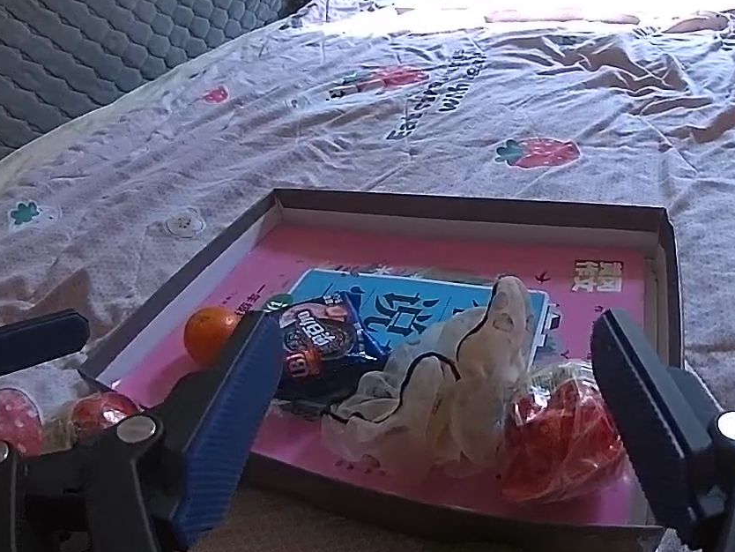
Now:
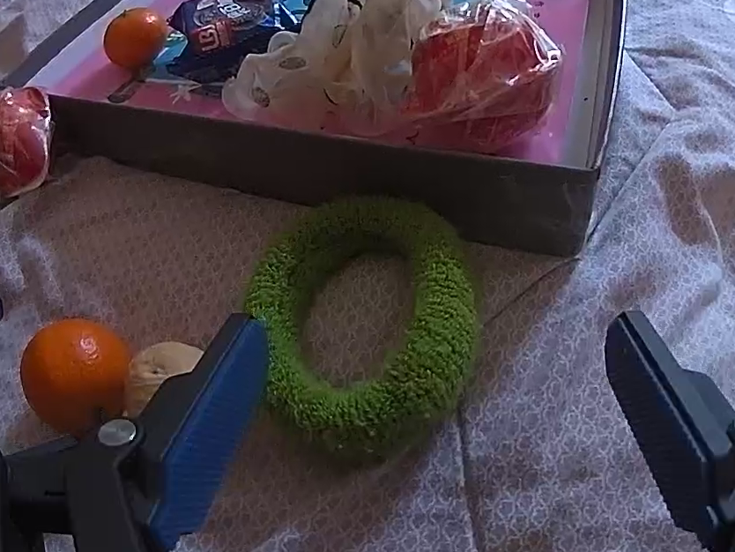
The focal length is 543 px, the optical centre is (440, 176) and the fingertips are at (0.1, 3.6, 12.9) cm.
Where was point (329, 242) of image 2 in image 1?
out of view
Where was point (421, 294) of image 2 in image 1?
out of view
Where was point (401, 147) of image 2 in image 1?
[504, 517]
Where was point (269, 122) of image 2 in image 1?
[380, 486]
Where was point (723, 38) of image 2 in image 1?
out of view
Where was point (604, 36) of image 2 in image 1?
[660, 334]
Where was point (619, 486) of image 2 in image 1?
out of view
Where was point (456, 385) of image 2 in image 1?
out of view
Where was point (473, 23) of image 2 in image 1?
[563, 410]
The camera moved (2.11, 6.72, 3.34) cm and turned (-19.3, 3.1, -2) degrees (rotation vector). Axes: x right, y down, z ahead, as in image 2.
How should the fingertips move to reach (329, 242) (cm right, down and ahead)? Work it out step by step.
In image 1: out of view, so can't triangulate
Depth ~ 16.3 cm
Right of the camera = (x - centre x) * depth / focal length = (329 - 440) * 16.3 / 543 = -3.3 cm
Down from the camera = (y - centre y) * depth / focal length = (242 - 176) * 16.3 / 543 = 2.0 cm
From the fingertips = (right, down, depth) - fingertips = (-3.3, 2.0, 16.3) - (0.1, 3.6, 12.9) = (-3.4, -1.6, 3.4) cm
Would closing now pinch that exact spot? no
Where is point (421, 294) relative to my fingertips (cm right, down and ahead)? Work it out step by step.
In image 1: out of view, so can't triangulate
Depth ~ 13.7 cm
Right of the camera = (x - centre x) * depth / focal length = (421 - 440) * 13.7 / 543 = -0.5 cm
Down from the camera = (y - centre y) * depth / focal length = (294 - 176) * 13.7 / 543 = 3.0 cm
From the fingertips = (right, down, depth) - fingertips = (-0.5, 3.0, 13.7) - (0.1, 3.6, 12.9) = (-0.6, -0.6, 0.8) cm
Would closing now pinch that exact spot? maybe
